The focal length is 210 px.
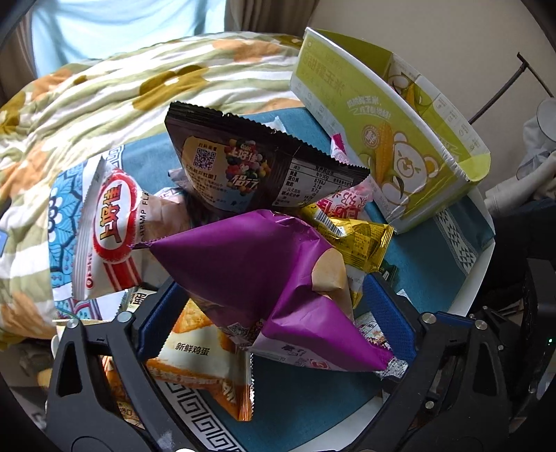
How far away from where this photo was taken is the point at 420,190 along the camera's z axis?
0.180 m

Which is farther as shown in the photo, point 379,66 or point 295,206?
point 379,66

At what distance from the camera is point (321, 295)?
79mm

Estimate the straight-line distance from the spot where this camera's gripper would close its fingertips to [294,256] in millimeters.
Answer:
49

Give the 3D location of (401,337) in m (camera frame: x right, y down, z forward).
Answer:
(0.048, 0.049, 0.063)

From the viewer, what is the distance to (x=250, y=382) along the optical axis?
0.102 meters

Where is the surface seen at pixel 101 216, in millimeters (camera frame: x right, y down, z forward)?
(-119, 3, 108)

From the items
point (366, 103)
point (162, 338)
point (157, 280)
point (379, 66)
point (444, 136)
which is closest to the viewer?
point (162, 338)

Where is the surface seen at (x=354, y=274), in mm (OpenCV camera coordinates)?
(60, 48, 155)

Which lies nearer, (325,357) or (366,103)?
(325,357)

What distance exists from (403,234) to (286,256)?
0.225 meters

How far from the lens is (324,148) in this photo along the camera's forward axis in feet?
0.925

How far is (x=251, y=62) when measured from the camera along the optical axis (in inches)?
26.31

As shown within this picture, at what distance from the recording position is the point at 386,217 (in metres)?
0.238

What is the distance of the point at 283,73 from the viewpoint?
0.680 meters

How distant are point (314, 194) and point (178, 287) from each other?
3.53 inches

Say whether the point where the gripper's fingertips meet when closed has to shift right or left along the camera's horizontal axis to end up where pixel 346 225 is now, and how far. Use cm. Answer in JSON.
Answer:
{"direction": "right", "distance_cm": 5.9}

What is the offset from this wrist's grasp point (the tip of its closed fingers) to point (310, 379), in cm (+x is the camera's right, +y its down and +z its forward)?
(2.9, 11.3, 1.5)

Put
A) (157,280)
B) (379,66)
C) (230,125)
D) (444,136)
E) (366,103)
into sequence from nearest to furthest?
(230,125), (157,280), (366,103), (444,136), (379,66)

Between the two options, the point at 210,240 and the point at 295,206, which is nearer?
the point at 210,240

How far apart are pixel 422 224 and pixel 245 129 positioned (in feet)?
0.941

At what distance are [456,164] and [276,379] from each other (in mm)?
242

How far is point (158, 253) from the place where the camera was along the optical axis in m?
0.065

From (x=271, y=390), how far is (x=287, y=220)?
157mm

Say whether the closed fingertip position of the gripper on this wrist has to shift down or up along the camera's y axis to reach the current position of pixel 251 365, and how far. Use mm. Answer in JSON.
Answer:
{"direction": "down", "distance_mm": 62}

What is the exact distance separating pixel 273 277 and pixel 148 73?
2.643ft

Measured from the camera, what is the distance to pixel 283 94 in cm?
61.8
